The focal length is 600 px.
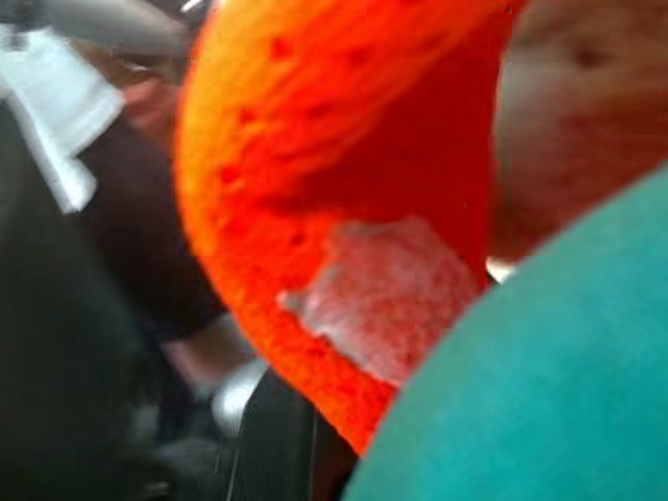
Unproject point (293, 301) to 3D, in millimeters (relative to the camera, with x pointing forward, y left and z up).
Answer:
(63, 4, -5)

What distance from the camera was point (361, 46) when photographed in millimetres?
60

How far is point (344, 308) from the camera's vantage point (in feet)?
0.20

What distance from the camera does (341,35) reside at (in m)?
0.06

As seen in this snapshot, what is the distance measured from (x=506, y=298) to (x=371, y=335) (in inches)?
0.56

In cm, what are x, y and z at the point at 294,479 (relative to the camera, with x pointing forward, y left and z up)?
(6.3, 0.4, -2.4)

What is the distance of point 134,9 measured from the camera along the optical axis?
285 mm

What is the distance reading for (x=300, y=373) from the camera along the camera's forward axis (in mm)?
64

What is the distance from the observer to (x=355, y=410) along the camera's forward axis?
0.06 m

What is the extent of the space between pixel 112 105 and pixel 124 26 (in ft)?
1.89

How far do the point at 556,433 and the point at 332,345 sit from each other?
2.4 centimetres

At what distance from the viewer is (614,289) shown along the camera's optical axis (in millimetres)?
50

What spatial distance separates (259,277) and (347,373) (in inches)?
0.55

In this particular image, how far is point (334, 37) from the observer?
60 millimetres

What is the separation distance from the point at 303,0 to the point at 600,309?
0.04 meters

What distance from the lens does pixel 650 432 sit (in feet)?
0.15

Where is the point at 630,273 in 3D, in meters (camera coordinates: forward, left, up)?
(0.050, -0.025, -0.002)
